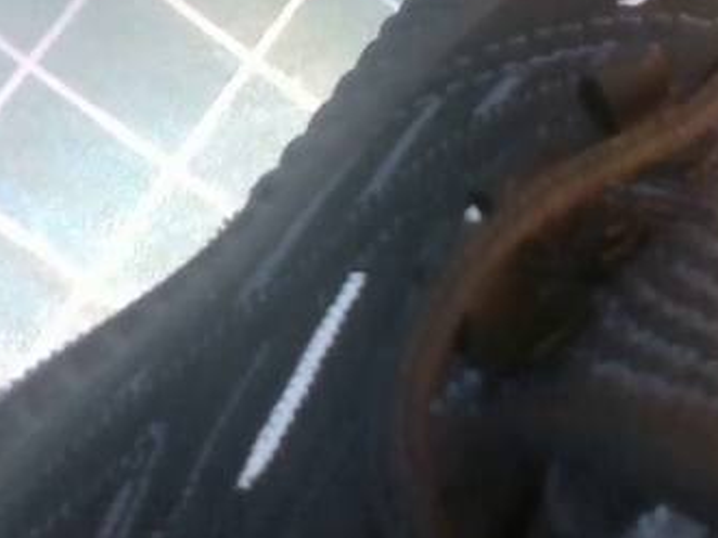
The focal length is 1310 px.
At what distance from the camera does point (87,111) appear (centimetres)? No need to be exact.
37

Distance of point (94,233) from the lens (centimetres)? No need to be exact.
37

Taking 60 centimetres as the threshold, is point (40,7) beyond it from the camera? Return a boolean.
False

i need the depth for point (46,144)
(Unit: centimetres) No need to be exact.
37

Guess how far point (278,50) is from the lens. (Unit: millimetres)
388

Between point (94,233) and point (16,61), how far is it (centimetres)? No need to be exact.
5

